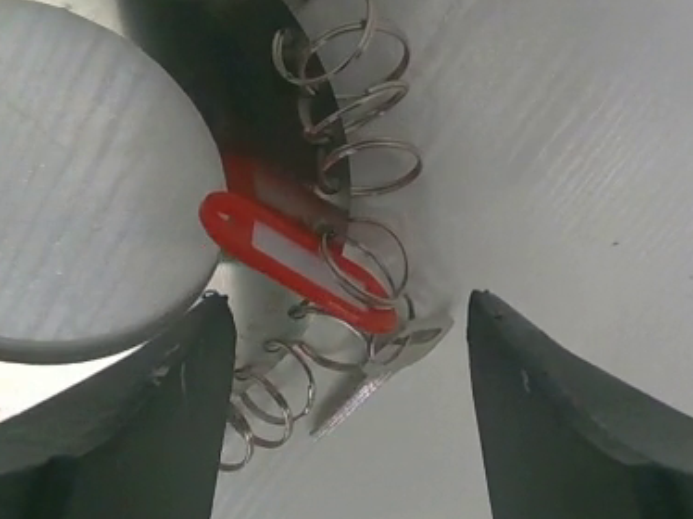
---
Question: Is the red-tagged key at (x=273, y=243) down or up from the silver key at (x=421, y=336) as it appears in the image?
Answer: up

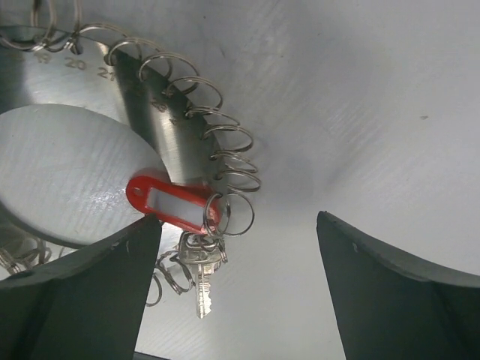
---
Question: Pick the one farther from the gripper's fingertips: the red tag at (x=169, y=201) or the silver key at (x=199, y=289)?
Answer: silver key

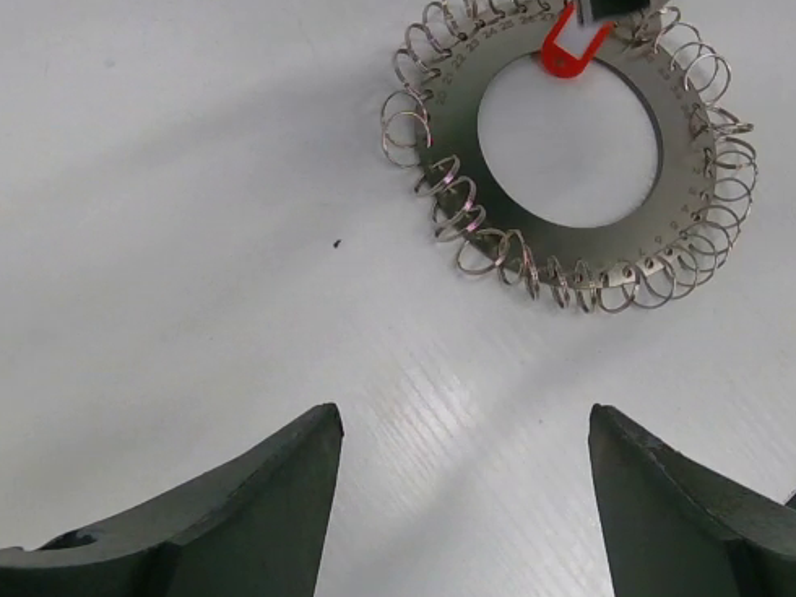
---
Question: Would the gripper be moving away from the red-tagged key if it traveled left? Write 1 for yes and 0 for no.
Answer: 1

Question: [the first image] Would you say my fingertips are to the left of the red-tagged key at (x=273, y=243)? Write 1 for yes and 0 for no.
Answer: 0

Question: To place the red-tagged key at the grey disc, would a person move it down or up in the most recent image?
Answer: down

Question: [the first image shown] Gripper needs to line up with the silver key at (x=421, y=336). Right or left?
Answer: right

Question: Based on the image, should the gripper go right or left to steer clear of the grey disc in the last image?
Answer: left

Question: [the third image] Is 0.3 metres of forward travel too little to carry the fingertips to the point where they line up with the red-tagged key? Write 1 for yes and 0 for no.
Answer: 0

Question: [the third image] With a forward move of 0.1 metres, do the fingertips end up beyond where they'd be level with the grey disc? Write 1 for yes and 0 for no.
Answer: 0

